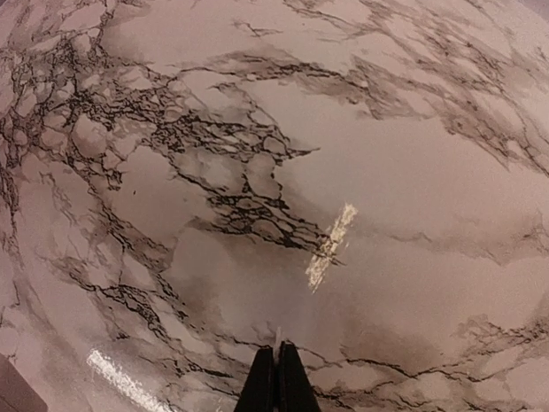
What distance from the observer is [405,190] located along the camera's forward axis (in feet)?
0.479

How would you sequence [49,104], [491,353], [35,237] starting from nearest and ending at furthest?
[491,353], [35,237], [49,104]

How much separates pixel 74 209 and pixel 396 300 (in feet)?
0.593

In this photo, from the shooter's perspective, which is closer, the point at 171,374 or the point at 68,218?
the point at 171,374

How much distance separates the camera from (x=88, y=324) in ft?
0.442

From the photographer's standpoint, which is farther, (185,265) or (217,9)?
(217,9)

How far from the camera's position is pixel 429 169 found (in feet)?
0.487

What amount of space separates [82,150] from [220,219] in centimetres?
10.4

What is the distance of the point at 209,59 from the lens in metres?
0.176

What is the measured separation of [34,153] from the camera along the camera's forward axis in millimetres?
167

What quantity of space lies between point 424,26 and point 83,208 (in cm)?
25.8

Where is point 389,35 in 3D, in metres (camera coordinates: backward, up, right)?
(-0.176, 0.115, 0.078)

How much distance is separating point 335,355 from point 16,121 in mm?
276

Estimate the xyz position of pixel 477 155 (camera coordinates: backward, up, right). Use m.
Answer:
(-0.149, 0.029, 0.118)

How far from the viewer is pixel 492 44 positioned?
0.174m

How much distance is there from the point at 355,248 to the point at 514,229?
9.9 centimetres

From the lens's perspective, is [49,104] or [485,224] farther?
[49,104]

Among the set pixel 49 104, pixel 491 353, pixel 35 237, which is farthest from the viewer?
pixel 49 104

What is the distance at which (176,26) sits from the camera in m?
0.188

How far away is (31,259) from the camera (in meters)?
0.146

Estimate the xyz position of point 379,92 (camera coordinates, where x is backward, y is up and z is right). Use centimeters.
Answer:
(-16.3, 6.6, 6.1)

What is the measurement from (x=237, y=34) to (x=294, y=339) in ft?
0.605

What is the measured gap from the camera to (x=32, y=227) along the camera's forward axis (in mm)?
152
